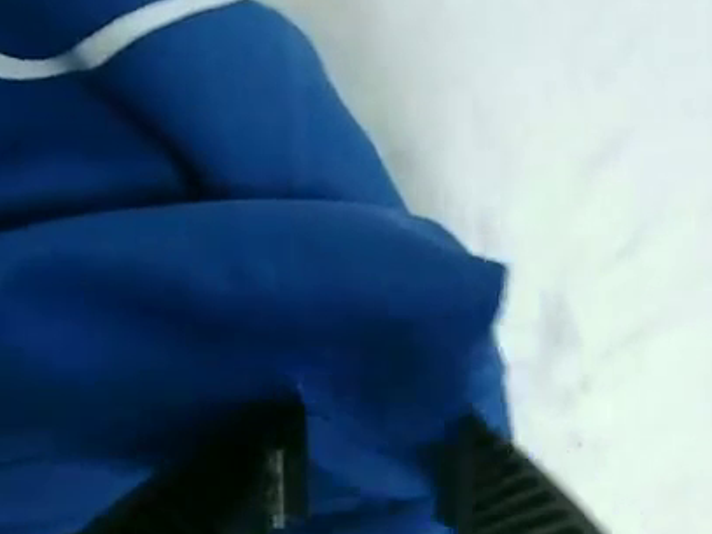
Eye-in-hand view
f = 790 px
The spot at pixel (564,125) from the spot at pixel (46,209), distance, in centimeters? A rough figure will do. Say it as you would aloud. nine centimetres
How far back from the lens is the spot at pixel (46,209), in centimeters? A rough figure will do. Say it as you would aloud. twelve centimetres
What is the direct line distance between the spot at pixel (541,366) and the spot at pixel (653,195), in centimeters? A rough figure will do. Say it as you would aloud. four centimetres
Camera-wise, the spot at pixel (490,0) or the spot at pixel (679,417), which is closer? the spot at pixel (490,0)
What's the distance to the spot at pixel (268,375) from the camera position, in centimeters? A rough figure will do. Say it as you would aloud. fourteen centimetres
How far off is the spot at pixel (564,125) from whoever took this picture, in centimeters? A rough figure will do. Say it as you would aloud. fourteen centimetres
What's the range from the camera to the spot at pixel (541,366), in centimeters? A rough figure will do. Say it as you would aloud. fifteen centimetres
